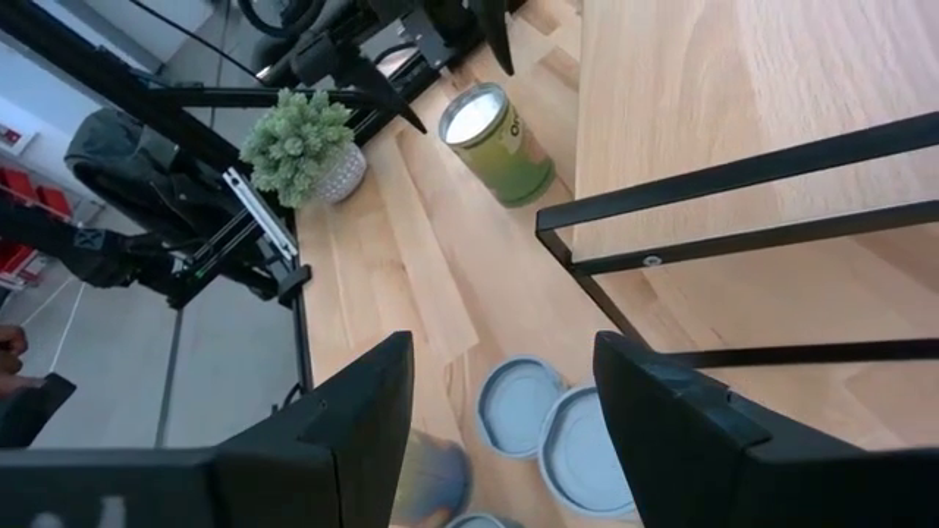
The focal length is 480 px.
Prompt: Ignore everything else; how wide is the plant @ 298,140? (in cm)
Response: Maybe 10 centimeters.

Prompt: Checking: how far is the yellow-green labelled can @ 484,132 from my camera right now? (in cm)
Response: 38 centimeters or so.

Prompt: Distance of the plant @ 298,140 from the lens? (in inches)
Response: The camera is 22 inches from the plant @ 298,140.

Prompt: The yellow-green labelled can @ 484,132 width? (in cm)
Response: 6 centimeters, roughly.

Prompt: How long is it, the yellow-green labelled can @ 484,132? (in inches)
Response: About 5 inches, I think.

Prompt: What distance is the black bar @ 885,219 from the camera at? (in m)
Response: Depth: 0.16 meters.

